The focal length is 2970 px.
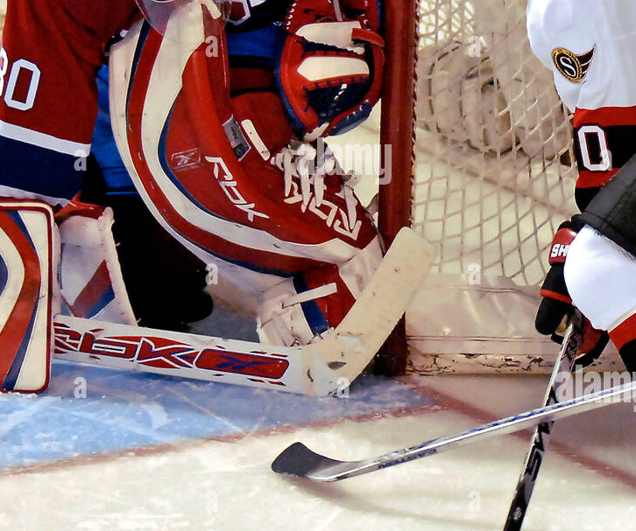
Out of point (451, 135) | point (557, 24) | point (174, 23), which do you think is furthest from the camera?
point (451, 135)

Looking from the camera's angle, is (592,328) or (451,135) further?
(451,135)

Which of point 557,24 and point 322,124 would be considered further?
point 322,124

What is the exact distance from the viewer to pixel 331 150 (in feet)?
19.6

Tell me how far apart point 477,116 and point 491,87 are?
3.1 inches

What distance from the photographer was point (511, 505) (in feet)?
13.8

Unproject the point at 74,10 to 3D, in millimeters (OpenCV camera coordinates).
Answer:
(-403, -422, 4918)

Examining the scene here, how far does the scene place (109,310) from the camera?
5.24 meters

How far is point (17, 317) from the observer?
501cm

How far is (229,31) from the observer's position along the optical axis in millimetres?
5178

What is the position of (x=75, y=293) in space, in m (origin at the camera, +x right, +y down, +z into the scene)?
(-0.43, 0.05, 5.28)

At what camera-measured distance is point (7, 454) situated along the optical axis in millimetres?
4699

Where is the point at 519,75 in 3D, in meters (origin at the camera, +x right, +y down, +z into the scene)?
(0.40, -0.37, 5.83)

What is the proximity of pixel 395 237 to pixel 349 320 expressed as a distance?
0.17 metres

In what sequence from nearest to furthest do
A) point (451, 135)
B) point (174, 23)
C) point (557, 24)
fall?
point (557, 24), point (174, 23), point (451, 135)

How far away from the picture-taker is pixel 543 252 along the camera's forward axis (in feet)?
19.2

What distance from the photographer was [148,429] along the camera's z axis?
4.88 m

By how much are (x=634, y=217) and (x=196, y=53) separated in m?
1.08

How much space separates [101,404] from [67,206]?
1.31ft

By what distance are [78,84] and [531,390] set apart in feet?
3.12

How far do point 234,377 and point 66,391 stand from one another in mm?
290

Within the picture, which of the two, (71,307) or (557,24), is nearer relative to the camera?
(557,24)

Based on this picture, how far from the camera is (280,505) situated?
4.48 meters
